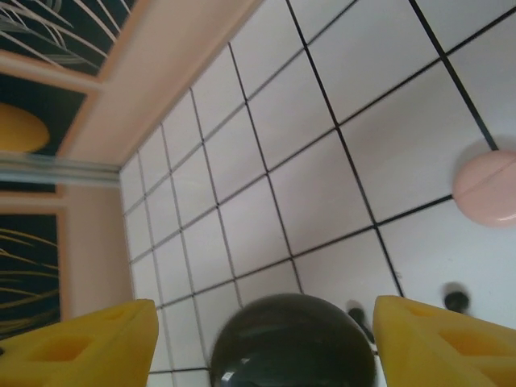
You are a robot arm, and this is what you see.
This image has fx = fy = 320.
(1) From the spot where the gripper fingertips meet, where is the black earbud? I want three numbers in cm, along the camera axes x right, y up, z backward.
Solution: (13.8, -3.9, -13.0)
